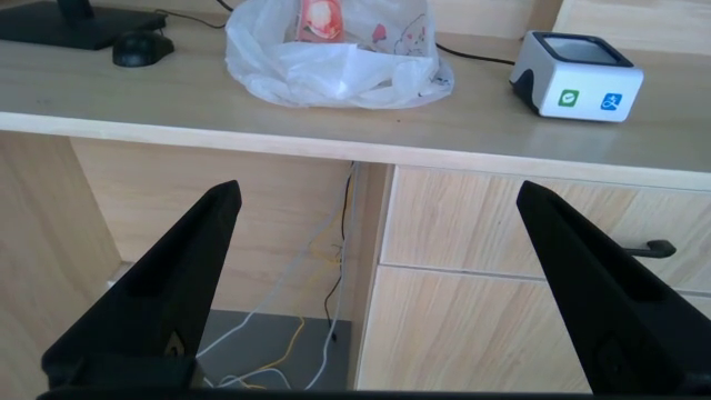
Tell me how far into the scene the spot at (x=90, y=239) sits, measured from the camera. around 96.9 centimeters
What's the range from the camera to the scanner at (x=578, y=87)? around 36.3 centimeters
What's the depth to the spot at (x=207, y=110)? around 34.0 centimeters
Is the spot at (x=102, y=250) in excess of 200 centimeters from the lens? no
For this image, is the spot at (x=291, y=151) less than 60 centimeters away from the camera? yes
